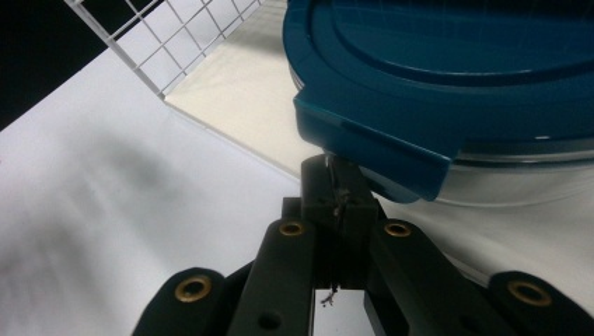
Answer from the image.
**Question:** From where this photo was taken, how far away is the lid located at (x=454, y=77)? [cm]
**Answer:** Close to 8.2 cm.

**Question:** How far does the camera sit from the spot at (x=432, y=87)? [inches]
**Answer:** Around 3.3 in.

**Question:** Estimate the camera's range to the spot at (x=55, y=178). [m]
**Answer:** Its depth is about 0.265 m.

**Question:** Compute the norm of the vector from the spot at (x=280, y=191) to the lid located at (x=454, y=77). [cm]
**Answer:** Close to 11.8 cm.

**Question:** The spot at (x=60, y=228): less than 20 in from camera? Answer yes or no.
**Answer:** Yes

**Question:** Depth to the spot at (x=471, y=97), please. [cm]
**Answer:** Estimated at 7.9 cm.

